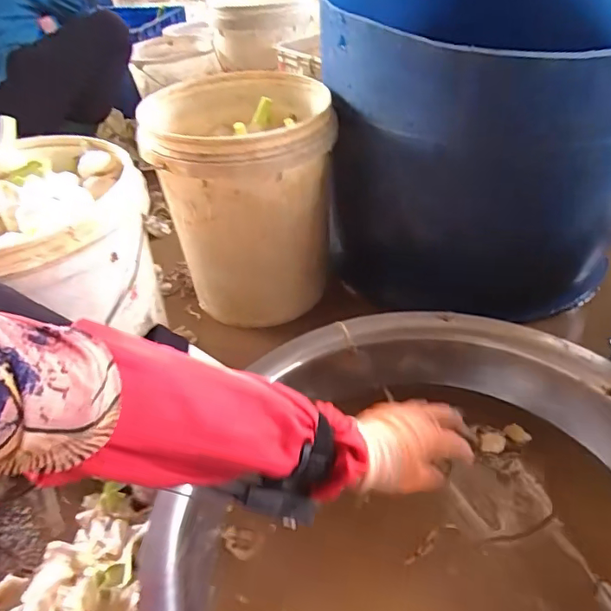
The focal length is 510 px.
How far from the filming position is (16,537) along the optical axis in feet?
2.217

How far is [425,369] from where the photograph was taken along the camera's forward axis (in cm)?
72.7

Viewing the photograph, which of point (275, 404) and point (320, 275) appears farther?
point (320, 275)

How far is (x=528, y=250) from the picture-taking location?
86.0cm

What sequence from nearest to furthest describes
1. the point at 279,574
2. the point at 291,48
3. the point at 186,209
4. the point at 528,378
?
the point at 279,574
the point at 528,378
the point at 186,209
the point at 291,48

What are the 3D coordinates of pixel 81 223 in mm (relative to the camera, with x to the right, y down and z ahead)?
(-258, -94, 585)

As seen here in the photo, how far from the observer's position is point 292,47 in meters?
1.384

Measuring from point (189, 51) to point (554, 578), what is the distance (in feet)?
5.474

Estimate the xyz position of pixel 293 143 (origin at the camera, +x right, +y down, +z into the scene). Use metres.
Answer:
(-0.017, -0.235, 0.732)

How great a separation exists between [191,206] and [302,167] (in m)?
0.187

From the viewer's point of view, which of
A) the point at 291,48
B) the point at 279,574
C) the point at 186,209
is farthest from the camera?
the point at 291,48

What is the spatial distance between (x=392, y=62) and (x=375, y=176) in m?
0.186

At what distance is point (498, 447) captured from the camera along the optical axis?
636 millimetres

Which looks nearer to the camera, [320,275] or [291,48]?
[320,275]

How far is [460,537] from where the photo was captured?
1.822 feet

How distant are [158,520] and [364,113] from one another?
642 millimetres

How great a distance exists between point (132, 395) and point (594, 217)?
0.778m

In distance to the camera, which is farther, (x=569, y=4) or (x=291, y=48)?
(x=291, y=48)

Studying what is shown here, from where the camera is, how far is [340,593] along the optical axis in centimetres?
52.4

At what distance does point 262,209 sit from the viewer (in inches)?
30.58

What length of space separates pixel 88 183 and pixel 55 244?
181 millimetres

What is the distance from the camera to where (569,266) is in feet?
2.790

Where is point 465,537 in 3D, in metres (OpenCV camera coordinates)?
(0.175, 0.255, 0.556)
